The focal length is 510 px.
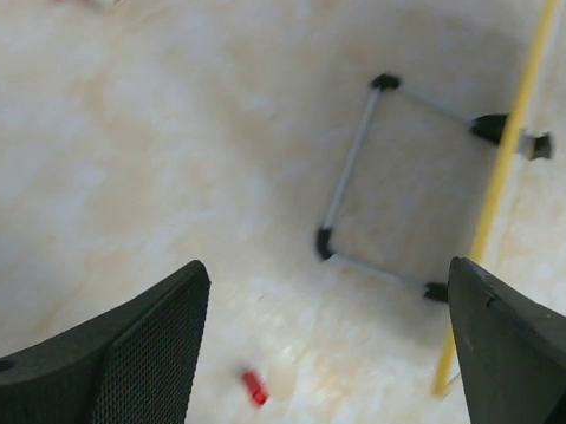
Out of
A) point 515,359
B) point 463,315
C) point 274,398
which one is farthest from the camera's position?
point 274,398

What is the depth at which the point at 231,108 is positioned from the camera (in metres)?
0.383

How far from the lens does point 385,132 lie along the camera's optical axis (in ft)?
1.352

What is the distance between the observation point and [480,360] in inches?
4.47

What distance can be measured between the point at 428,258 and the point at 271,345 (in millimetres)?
148

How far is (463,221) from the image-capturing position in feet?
1.405

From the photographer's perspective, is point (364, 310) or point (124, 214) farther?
point (364, 310)

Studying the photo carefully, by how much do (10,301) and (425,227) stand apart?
30.9 centimetres

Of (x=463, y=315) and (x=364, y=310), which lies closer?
(x=463, y=315)

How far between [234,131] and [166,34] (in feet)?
0.274

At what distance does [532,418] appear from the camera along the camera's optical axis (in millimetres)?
84

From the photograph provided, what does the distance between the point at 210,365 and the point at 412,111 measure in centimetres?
25.6

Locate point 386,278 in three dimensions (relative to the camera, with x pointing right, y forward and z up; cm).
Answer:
(8.5, 41.2, -5.4)

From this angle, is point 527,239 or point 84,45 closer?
point 84,45

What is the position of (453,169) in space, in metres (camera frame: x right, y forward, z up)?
(0.146, 0.426, 0.036)

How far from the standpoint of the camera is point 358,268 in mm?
406

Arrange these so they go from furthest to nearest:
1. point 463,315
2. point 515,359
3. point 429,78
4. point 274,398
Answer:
point 429,78 > point 274,398 > point 463,315 > point 515,359

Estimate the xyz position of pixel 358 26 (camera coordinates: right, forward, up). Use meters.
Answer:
(0.062, 0.407, 0.150)

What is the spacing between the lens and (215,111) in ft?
1.248

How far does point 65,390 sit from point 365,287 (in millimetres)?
352

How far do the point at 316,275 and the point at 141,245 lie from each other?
5.16 inches

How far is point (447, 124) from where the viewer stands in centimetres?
42.5

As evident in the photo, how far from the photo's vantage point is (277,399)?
391mm
